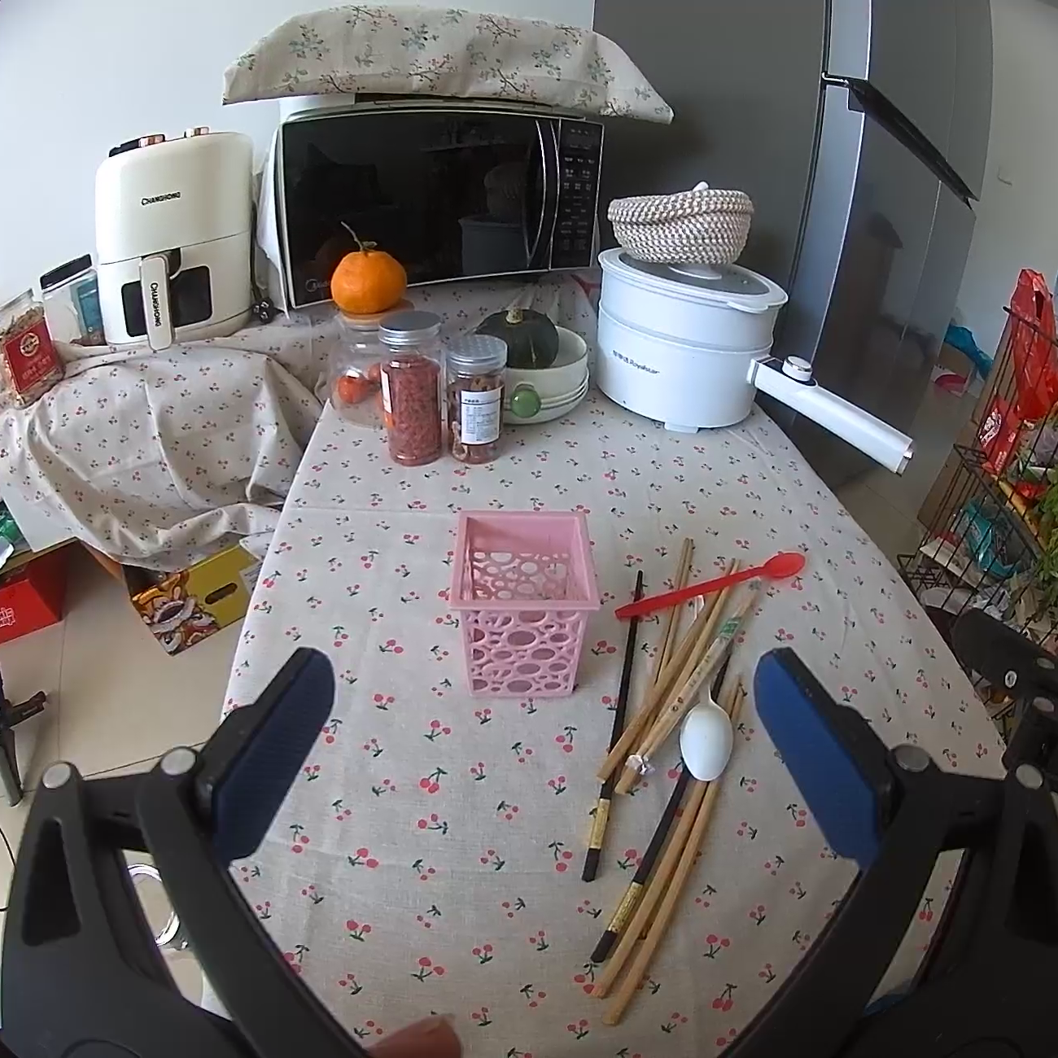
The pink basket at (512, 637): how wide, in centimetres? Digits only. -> 7.6
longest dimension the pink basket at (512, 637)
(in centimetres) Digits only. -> 11.8
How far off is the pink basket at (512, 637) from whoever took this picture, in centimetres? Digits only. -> 27.1
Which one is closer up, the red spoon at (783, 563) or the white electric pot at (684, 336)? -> red spoon
